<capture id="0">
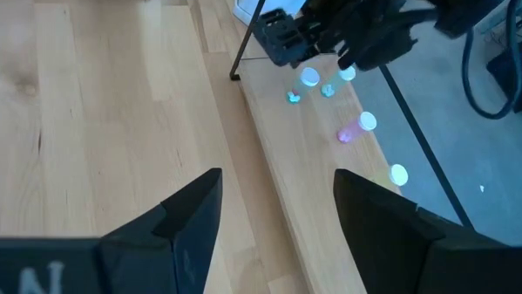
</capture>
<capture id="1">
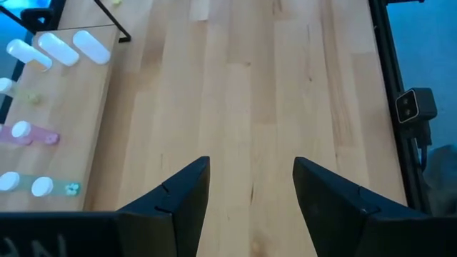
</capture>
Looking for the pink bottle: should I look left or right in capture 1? left
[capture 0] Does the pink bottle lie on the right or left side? right
